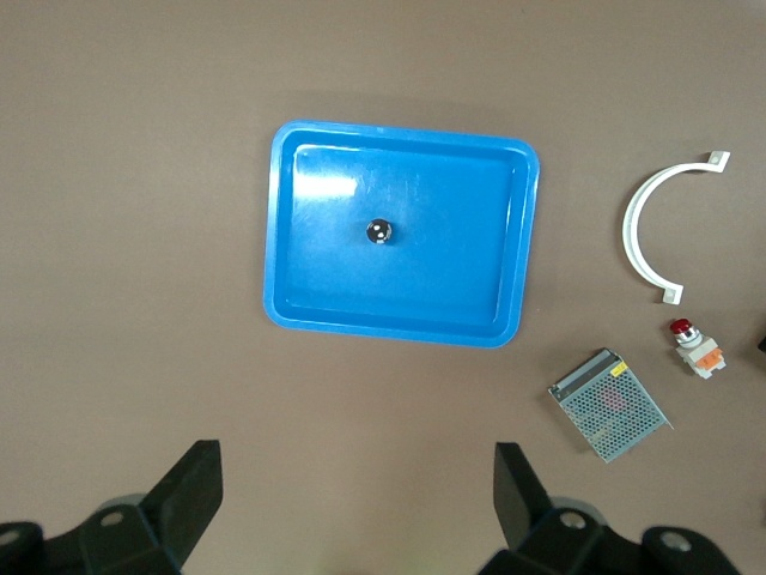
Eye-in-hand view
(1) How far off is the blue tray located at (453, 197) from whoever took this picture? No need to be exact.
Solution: 61 centimetres
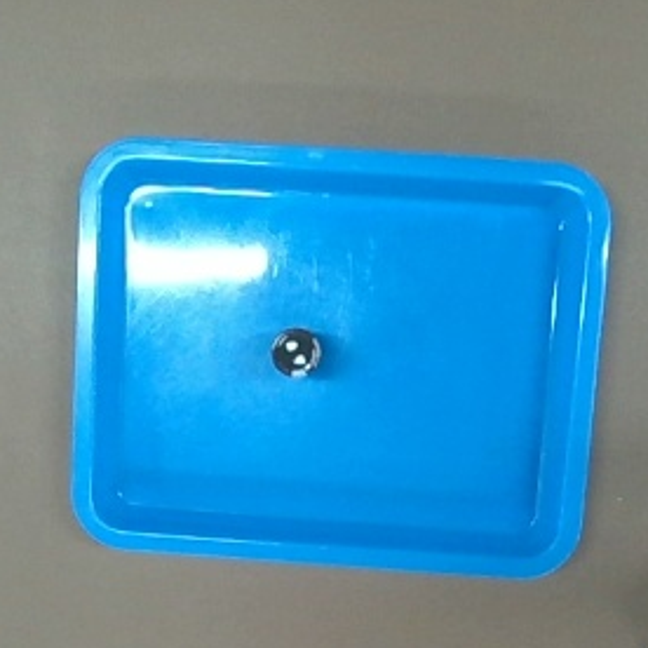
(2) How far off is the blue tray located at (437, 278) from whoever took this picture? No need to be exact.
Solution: 60 centimetres
